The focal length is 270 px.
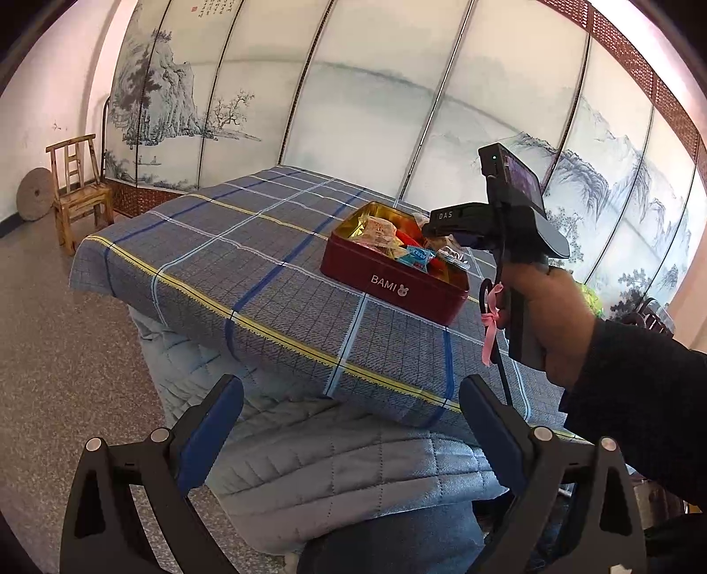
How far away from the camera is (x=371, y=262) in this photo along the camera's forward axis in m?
0.299

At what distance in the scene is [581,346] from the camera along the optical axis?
0.138m

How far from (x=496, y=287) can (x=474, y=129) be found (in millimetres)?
847

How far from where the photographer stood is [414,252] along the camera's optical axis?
0.360 meters

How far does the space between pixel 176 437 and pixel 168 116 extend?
5.206 ft

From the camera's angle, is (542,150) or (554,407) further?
(542,150)

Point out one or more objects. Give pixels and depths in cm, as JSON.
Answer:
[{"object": "red tin", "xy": [393, 283], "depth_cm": 30.4}]

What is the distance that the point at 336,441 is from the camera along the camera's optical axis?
0.868 ft

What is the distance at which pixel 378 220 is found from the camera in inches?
15.33

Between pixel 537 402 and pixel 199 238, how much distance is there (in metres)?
0.465

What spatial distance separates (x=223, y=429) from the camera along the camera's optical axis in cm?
8.3

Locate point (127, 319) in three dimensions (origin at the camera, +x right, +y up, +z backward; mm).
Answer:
(-932, -78, -846)

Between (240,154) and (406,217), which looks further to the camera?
(240,154)

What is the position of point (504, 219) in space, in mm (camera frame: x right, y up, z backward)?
(130, 68, -198)

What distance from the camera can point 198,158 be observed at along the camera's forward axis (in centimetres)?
106.5

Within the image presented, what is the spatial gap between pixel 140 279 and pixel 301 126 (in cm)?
90.9

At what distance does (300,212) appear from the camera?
47.1 centimetres

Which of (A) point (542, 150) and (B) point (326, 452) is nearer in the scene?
(B) point (326, 452)
